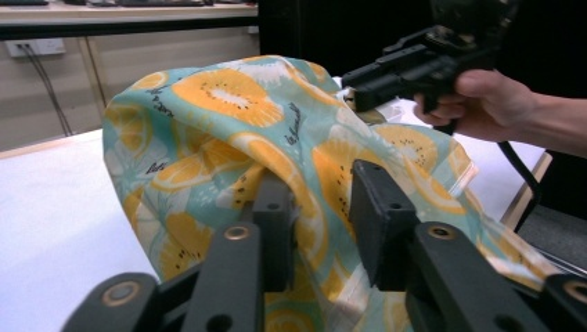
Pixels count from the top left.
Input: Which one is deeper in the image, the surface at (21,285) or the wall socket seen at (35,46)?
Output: The wall socket seen at (35,46).
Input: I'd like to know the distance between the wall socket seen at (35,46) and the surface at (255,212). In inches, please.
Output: Approx. 60.7 inches.
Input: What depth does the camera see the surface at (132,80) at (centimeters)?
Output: Approx. 140.1 centimeters.
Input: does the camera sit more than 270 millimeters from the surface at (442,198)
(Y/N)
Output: N.
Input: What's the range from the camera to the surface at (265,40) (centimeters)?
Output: Approx. 147.7 centimeters.
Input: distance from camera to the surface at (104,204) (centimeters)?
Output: Approx. 33.4 centimeters.
